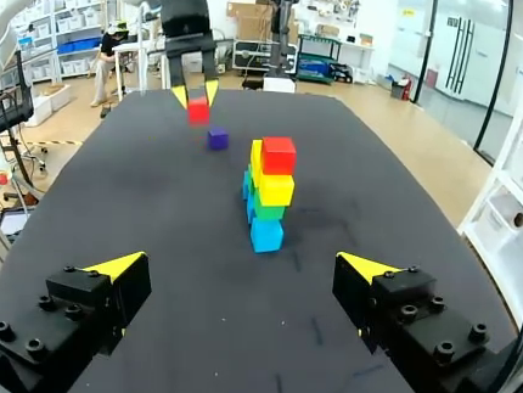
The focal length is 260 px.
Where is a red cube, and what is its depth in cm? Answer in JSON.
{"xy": [280, 156], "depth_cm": 25.3}
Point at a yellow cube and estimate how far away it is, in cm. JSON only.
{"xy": [276, 187], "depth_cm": 26.0}
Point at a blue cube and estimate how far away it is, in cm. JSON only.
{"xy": [265, 230], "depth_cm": 27.9}
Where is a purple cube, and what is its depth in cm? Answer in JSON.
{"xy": [217, 135], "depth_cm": 46.1}
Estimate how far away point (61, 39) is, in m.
3.254
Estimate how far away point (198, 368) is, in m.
0.169
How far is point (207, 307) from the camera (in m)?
0.224
